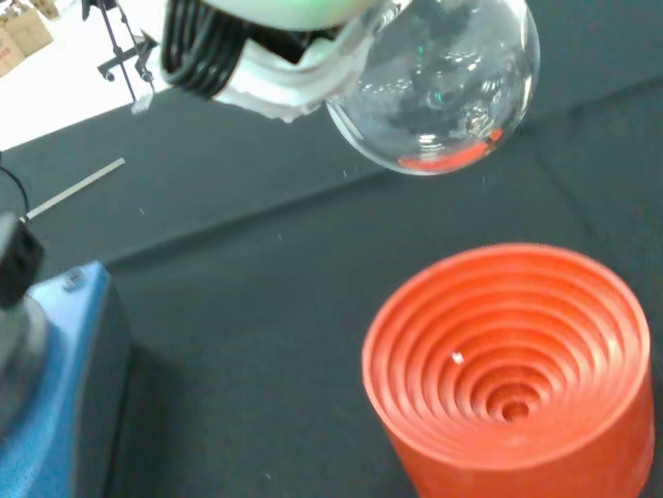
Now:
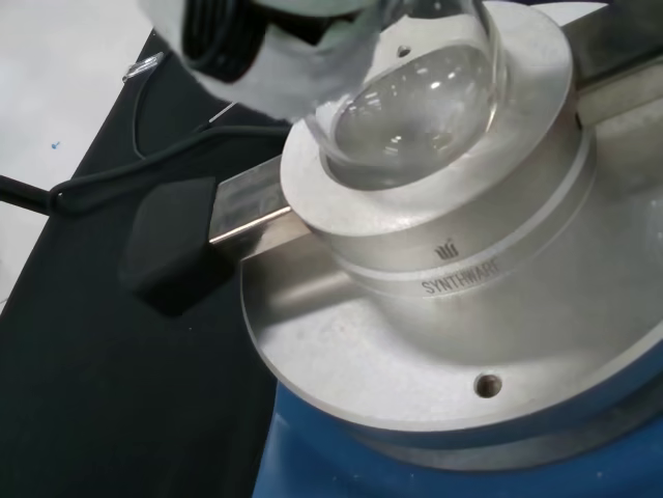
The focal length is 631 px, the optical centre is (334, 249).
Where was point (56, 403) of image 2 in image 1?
out of view
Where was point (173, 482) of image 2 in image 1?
out of view
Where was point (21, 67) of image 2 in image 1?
out of view
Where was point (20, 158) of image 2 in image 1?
out of view
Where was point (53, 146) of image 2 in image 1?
out of view
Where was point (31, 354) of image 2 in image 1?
out of view
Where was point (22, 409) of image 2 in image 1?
out of view
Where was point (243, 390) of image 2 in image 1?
out of view
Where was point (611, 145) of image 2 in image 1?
out of view
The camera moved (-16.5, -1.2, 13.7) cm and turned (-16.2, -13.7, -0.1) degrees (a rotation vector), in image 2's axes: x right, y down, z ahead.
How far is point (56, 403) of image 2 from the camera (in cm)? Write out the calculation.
Match in image 1: out of view, so can't triangulate
Depth ≈ 36.3 cm
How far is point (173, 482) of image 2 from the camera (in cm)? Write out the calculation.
Match in image 1: out of view, so can't triangulate
Depth ≈ 28.4 cm
